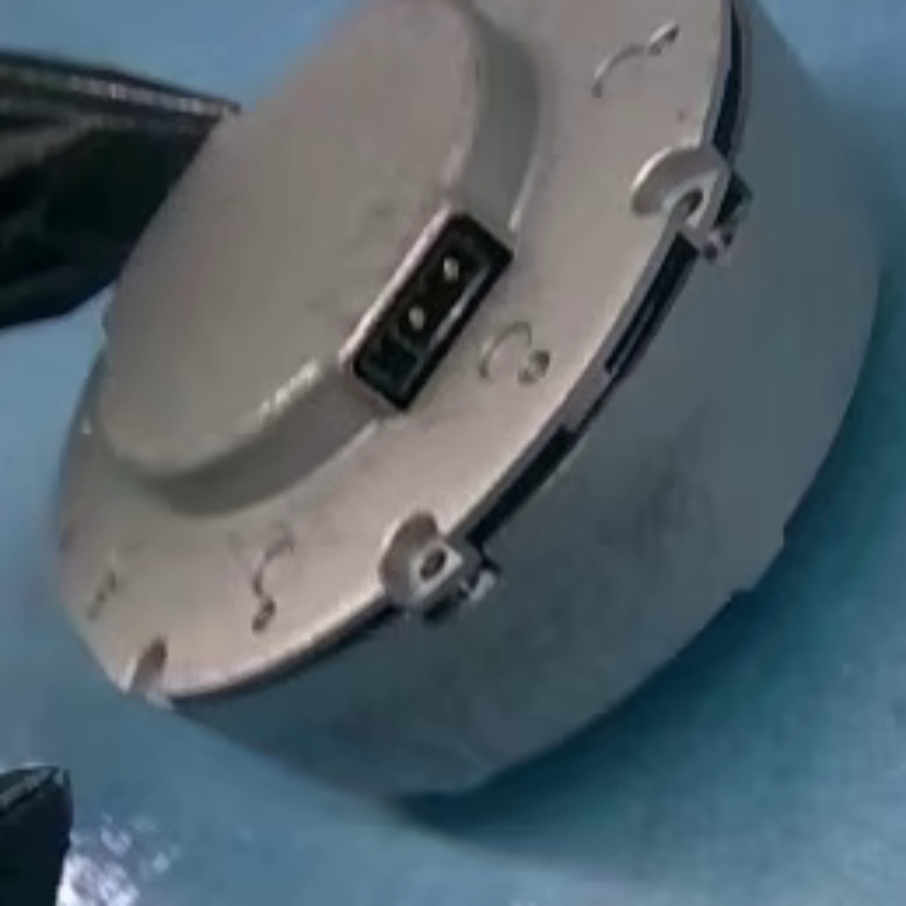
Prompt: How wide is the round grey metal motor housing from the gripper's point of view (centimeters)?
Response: 9.0cm

